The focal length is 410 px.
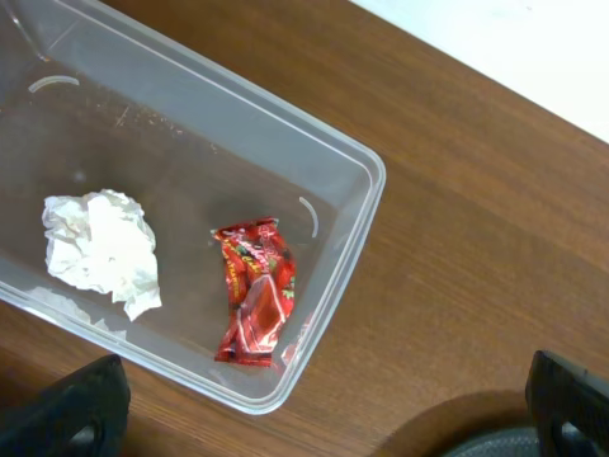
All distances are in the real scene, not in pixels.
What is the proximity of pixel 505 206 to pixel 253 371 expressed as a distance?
29.0cm

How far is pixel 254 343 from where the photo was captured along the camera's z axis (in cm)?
30.6

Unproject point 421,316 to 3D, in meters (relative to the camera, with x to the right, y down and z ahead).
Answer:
(0.106, 0.079, 0.363)

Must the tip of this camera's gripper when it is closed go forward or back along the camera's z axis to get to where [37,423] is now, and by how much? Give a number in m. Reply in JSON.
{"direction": "back", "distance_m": 0.025}

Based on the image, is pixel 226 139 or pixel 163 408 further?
pixel 226 139

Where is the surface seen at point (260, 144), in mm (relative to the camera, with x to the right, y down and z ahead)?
(-35, -69, 341)

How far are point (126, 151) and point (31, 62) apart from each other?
108mm

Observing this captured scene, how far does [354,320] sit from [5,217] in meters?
0.291

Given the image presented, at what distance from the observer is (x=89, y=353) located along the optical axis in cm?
32.0

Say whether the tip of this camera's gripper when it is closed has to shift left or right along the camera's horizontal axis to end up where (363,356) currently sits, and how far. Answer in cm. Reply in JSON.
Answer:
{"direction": "right", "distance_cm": 4.5}

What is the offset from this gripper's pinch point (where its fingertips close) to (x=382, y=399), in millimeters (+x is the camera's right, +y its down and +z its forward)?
(60, 109, 246)

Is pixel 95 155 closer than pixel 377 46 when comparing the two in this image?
Yes

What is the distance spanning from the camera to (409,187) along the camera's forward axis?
0.395 m

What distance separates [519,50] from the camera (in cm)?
39.9

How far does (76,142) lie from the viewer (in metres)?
0.358

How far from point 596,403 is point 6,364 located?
1.206 ft

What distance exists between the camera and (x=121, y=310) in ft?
1.060

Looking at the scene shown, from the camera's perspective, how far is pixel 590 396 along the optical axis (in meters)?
0.071

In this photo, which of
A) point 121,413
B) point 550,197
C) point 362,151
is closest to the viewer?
point 121,413

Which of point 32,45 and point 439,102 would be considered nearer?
point 32,45

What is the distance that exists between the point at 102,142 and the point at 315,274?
0.213 m

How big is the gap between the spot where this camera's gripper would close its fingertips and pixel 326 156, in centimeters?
22.7

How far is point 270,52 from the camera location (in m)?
0.411

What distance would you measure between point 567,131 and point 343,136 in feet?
1.018

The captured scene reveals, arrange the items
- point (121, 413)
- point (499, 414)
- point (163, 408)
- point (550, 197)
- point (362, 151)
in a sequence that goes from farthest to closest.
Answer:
point (550, 197) > point (499, 414) > point (163, 408) > point (362, 151) > point (121, 413)

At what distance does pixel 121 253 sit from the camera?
0.986 feet

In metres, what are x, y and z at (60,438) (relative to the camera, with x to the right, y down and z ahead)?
(-0.043, 0.037, 0.075)
